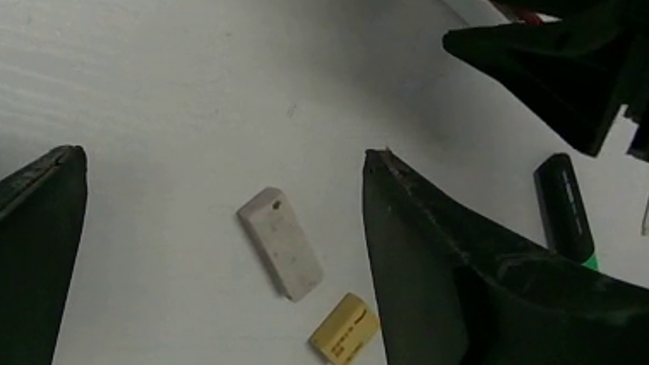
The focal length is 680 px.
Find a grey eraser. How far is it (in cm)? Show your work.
Pixel: (267, 216)
Opposite edges: (261, 256), (302, 233)
Size in the image = sqrt((302 - 261)^2 + (256 - 233)^2) = 47 px
Real size: about 2.2 cm
Distance from the camera = focal length * real size / size in the image = 680 * 2.2 / 47 = 31.8 cm
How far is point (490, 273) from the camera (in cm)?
7.9
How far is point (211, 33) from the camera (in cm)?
27.7
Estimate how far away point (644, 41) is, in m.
0.198
